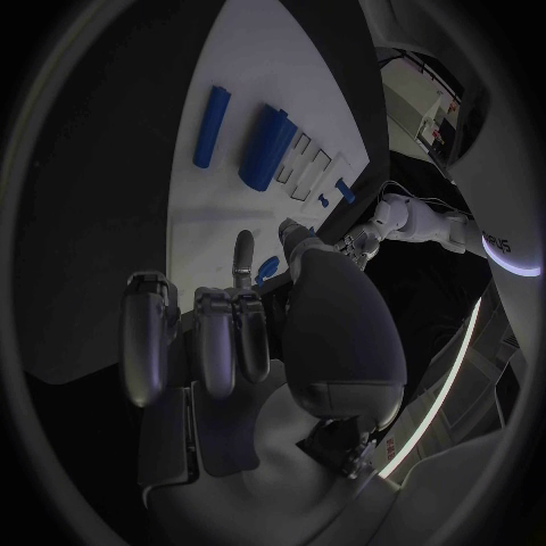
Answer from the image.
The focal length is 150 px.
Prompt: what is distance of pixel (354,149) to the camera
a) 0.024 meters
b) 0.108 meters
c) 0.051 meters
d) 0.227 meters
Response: d)

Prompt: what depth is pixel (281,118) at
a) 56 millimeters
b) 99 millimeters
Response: b)

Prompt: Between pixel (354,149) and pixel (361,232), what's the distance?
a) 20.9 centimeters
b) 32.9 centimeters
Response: a)

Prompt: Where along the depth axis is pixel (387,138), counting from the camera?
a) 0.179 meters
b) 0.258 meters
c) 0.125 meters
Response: b)

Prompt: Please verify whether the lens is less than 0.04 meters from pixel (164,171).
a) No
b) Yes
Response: a)

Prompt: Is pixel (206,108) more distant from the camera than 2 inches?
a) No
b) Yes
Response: b)

